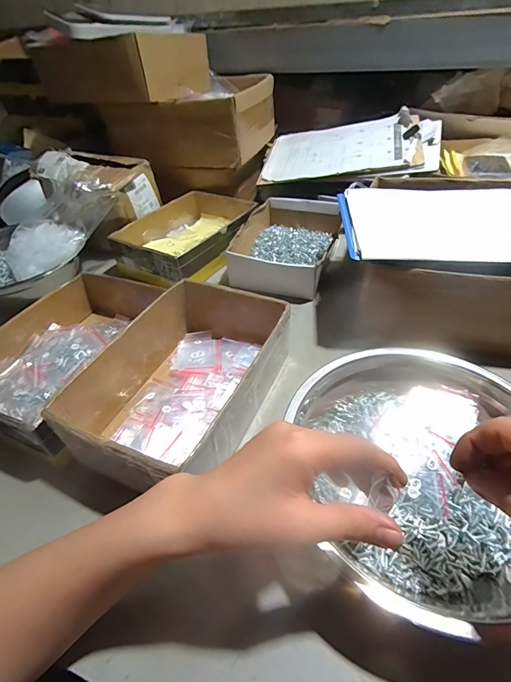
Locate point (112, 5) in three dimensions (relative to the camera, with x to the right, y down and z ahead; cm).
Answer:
(-32.2, -75.5, 79.5)

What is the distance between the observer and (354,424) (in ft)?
1.26

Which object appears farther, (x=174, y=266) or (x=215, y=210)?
(x=215, y=210)

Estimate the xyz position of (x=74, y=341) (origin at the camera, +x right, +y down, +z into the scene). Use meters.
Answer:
(-0.251, 0.000, 0.491)

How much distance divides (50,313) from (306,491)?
0.45 m

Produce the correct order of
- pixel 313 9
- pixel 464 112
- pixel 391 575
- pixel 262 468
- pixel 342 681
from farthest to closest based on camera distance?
pixel 464 112, pixel 313 9, pixel 391 575, pixel 342 681, pixel 262 468

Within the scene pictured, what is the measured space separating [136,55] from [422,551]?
0.82 m

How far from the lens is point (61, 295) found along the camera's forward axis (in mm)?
516

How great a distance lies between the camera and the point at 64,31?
1.940 ft

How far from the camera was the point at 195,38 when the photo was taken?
66.6cm

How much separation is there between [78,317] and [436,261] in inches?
20.17

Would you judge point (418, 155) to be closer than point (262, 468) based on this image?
No

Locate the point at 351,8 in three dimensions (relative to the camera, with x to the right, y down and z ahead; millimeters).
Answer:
(190, -657, 699)

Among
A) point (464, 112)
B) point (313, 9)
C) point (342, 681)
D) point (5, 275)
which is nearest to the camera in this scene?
point (342, 681)

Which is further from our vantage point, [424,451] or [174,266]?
[174,266]

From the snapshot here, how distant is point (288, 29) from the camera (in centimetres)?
75.0

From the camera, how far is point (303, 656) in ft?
0.86

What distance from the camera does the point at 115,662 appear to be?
0.27 meters

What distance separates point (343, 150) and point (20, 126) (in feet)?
2.74

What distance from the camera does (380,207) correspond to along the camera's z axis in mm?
537

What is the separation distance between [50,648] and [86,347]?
0.34m

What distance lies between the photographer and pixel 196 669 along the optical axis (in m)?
0.26

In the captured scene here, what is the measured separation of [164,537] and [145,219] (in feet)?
2.01
